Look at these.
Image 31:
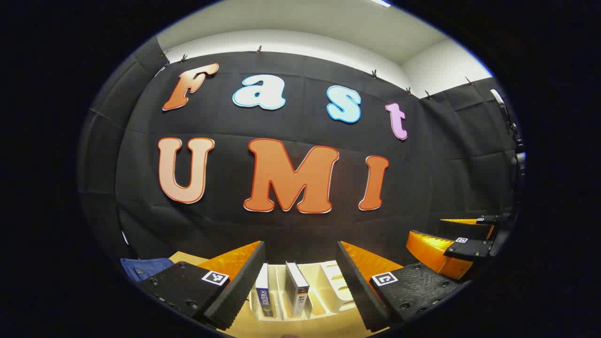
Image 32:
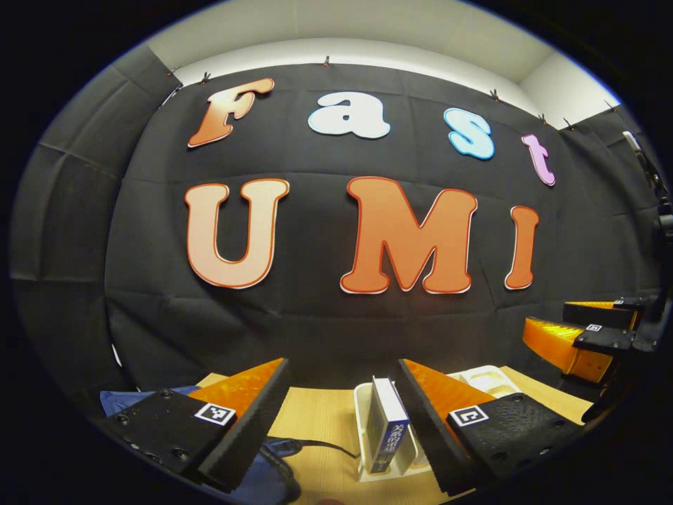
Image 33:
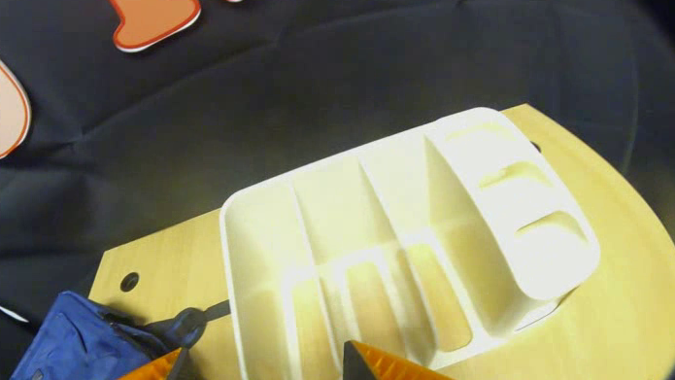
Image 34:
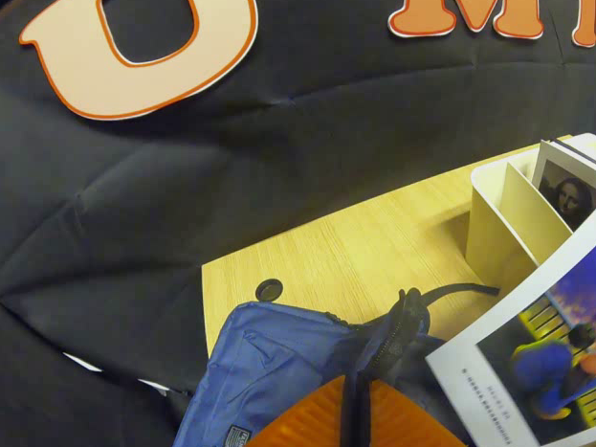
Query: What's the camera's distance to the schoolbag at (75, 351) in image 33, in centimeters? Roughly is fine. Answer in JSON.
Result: {"value_cm": 27}
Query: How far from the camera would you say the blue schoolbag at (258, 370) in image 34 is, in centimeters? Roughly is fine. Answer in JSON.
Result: {"value_cm": 34}
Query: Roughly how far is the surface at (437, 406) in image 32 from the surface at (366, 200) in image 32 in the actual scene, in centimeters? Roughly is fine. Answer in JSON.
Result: {"value_cm": 53}
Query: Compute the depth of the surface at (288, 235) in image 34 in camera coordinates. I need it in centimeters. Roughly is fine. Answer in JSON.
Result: {"value_cm": 68}
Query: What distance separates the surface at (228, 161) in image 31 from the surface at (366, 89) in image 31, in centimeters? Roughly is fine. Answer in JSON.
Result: {"value_cm": 85}
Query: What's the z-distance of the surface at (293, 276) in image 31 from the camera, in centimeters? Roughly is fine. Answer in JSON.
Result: {"value_cm": 33}
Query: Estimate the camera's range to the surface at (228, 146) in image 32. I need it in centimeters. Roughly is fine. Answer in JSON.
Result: {"value_cm": 56}
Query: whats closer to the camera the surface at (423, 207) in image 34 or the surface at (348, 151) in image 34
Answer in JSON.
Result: {"value": "surface at (348, 151) in image 34"}
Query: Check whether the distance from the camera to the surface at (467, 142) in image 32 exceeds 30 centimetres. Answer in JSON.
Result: {"value": true}
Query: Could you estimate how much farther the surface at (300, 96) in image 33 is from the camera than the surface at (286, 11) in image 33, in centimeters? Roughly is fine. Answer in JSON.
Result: {"value_cm": 11}
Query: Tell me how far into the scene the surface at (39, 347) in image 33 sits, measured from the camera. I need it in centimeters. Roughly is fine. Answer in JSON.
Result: {"value_cm": 25}
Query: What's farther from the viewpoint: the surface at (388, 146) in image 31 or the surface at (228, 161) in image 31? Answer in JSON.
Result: {"value": "surface at (388, 146) in image 31"}
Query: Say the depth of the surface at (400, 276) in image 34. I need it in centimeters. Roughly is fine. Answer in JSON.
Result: {"value_cm": 53}
